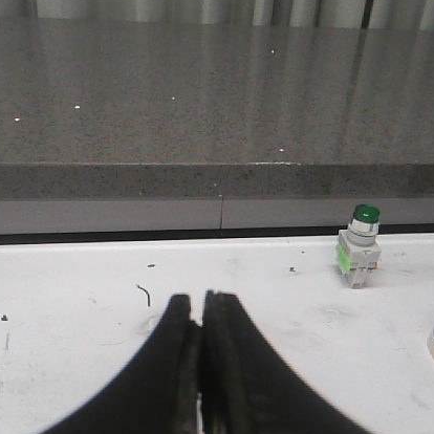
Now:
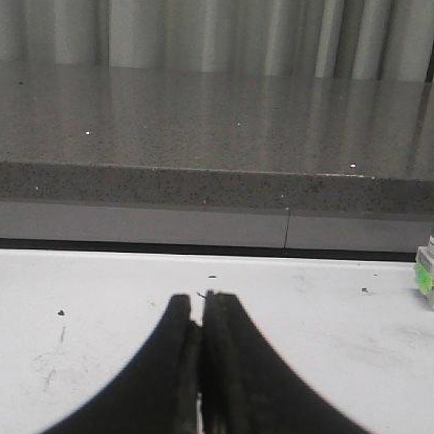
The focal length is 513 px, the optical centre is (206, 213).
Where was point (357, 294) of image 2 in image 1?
[285, 274]
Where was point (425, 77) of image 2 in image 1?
[361, 20]
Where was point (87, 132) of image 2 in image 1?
[16, 119]
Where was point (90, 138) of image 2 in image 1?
[20, 127]
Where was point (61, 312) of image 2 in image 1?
[4, 317]
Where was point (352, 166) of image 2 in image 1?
[281, 150]
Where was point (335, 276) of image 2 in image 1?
[266, 256]
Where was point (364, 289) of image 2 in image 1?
[291, 269]
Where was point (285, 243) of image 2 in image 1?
[220, 224]
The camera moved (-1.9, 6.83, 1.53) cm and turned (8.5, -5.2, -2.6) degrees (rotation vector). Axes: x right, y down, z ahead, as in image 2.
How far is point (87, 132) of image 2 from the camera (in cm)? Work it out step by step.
Match in image 1: (16, 119)
Lens distortion: small
Corrected for the turn = (16, 119) rotated by (-8.5, 5.2, 2.6) degrees = (73, 191)
Parallax in y = 191 - 132 = 59 px
Pixels from centre = 191 - 213 = -22 px
Depth = (focal length * move down - pixels from centre * move ahead) / parallax = (513 * 6.83 - (-22) * 1.53) / 59 = (3503.79 - (-33.66)) / 59 = 3537.45 / 59 = 60.0 cm
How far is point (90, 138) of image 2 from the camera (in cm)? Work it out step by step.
Match in image 1: (20, 127)
Lens distortion: small
Corrected for the turn = (20, 127) rotated by (-8.5, 5.2, 2.6) degrees = (76, 198)
Parallax in y = 198 - 138 = 60 px
Pixels from centre = 198 - 213 = -15 px
Depth = (focal length * move down - pixels from centre * move ahead) / parallax = (513 * 6.83 - (-15) * 1.53) / 60 = (3503.79 - (-22.95)) / 60 = 3526.74 / 60 = 58.8 cm
